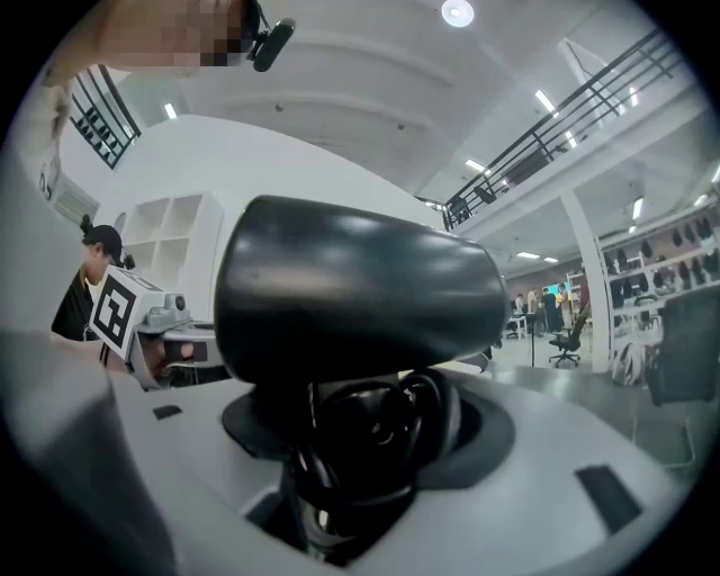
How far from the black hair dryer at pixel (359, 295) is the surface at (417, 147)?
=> Roughly 517 centimeters.
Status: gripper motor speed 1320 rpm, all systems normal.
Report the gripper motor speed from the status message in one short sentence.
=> The gripper motor speed is 1320 rpm.
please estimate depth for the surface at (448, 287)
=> Roughly 7 centimeters.
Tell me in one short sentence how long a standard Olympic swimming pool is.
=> A standard Olympic swimming pool is 50 metres long.
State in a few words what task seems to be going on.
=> Handling a black, barrel-shaped object
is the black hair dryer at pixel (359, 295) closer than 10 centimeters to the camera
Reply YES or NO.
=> YES.
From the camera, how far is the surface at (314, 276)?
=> Roughly 6 centimeters.
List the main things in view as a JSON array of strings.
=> ["black barrel-shaped object", "gripper", "person in a black cap", "cube with a black and white marker", "white shelving unit", "office chair", "balcony railing", "ceiling lights"]
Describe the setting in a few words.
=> A large indoor workspace with a balcony
